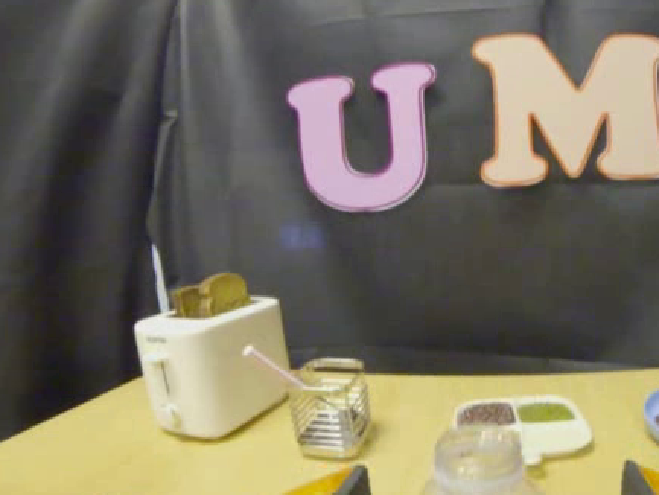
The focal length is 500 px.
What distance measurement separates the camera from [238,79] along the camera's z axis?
42.20 inches

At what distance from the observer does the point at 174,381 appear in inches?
22.57

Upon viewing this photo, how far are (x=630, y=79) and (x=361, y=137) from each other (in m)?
0.510

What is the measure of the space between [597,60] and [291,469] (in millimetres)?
856

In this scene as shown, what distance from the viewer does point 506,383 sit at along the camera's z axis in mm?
634

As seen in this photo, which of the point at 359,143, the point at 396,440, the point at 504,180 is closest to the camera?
the point at 396,440

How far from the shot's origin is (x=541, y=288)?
785 millimetres

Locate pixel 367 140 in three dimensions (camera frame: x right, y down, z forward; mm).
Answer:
(63, -231, 934)

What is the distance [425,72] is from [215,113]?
0.492m

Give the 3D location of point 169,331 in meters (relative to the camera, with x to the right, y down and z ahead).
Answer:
(-0.198, 0.107, 0.576)

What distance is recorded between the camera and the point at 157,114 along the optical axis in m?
1.130

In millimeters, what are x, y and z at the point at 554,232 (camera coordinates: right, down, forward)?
(370, -33, 769)

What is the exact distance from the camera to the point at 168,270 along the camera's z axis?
112.4 cm

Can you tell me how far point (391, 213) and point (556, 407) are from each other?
51.2 cm

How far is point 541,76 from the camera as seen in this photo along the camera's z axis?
775 mm

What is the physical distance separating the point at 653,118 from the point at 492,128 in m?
0.284

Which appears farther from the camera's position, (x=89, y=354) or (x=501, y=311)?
(x=89, y=354)

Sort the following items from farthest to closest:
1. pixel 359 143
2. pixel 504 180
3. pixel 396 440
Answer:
1. pixel 359 143
2. pixel 504 180
3. pixel 396 440

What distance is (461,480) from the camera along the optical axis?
16.5 centimetres

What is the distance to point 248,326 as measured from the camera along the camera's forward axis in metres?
0.653

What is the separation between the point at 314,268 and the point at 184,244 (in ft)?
1.109

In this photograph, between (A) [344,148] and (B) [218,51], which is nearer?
(A) [344,148]

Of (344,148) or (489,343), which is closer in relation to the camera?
(489,343)
